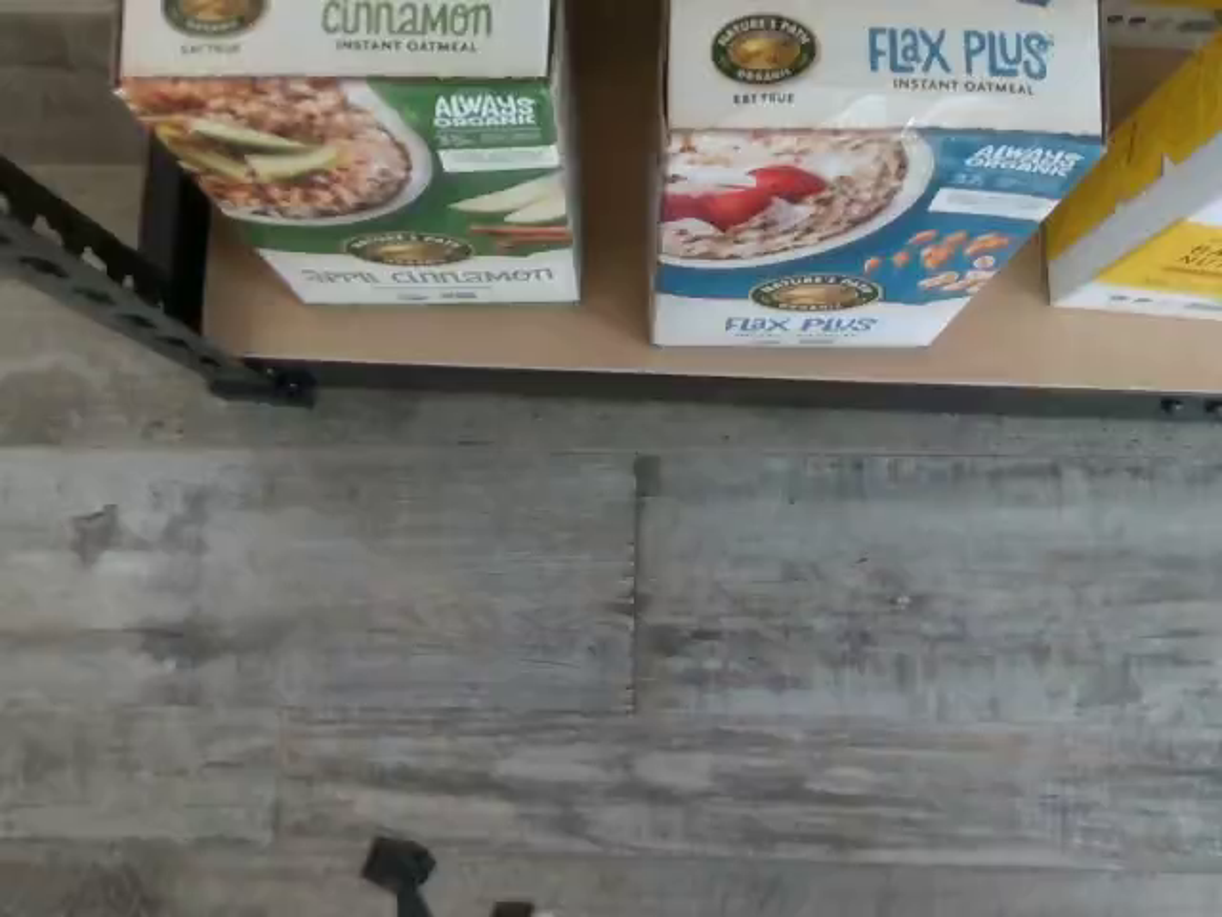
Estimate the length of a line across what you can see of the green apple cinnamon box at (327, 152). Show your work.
True size ≈ 12.4 cm
Edge pixels: (174, 152), (569, 152)
Apparent size = 569 − 174 = 395 px
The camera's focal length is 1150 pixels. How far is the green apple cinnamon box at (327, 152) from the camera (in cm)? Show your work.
Distance = focal length × true size ÷ apparent size = 1150 × 12.4 ÷ 395 = 36.1 cm
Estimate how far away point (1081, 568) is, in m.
0.588
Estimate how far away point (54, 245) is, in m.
0.359
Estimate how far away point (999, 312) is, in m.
0.527
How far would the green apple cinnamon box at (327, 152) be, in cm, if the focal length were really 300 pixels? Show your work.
Distance = focal length × true size ÷ apparent size = 300 × 12.4 ÷ 395 = 9.4 cm
